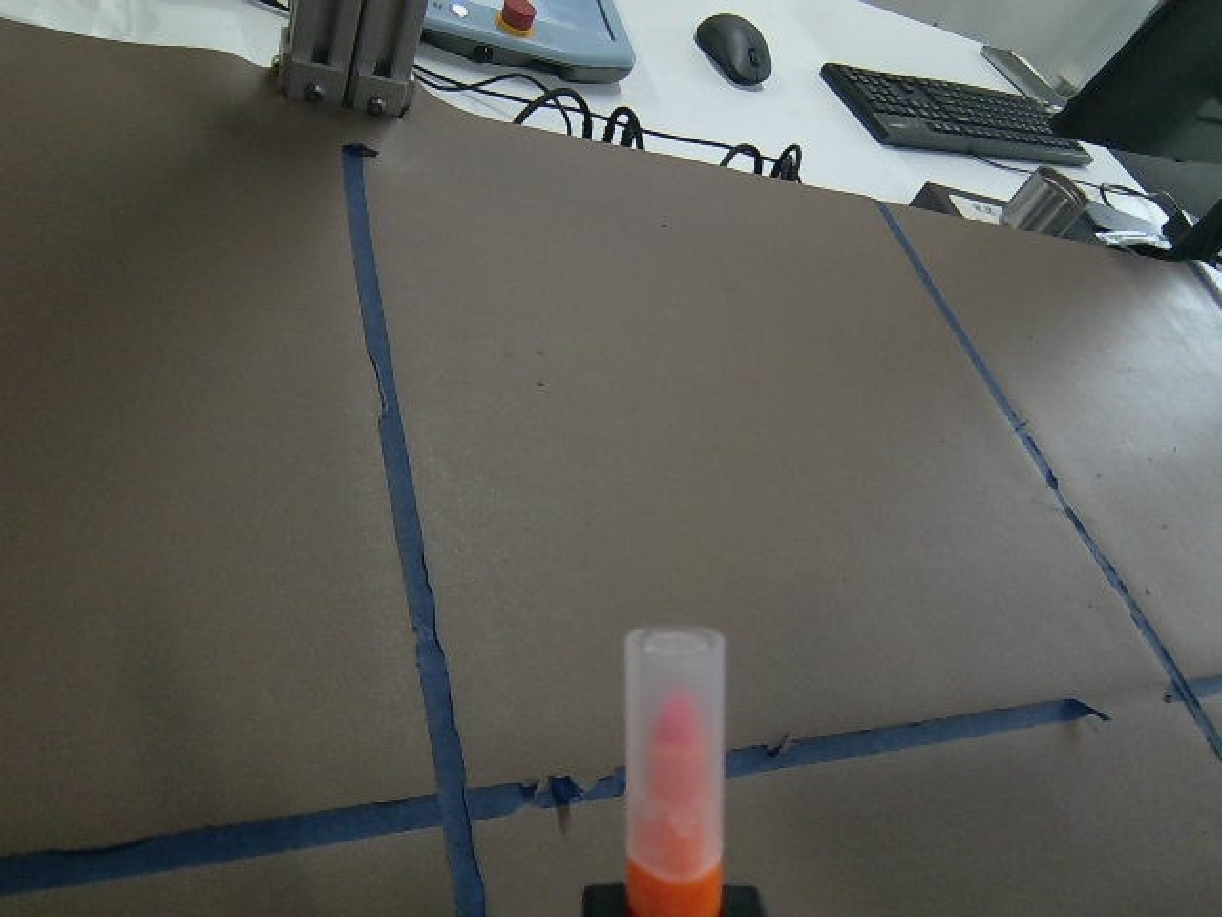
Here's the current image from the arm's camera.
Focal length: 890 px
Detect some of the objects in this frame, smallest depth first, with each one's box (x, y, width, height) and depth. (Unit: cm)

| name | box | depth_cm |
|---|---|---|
| blue tape | [0, 795, 441, 101] | 23.3 |
| blue tape | [470, 699, 639, 121] | 29.3 |
| blue tape | [342, 145, 143, 772] | 31.4 |
| silver metal cup | [1001, 166, 87, 69] | 80.4 |
| black monitor | [1052, 0, 170, 260] | 85.6 |
| black computer mouse | [695, 13, 76, 73] | 96.4 |
| black keyboard | [821, 63, 271, 101] | 104.6 |

